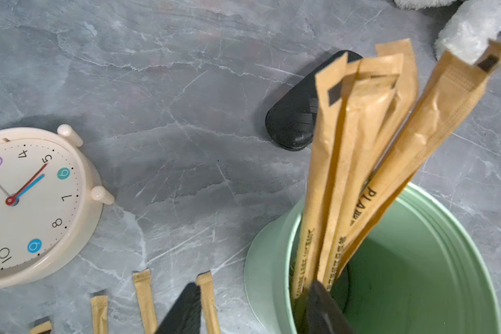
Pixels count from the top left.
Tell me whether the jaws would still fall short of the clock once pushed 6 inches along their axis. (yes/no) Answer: No
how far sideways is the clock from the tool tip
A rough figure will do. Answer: 8 inches to the left
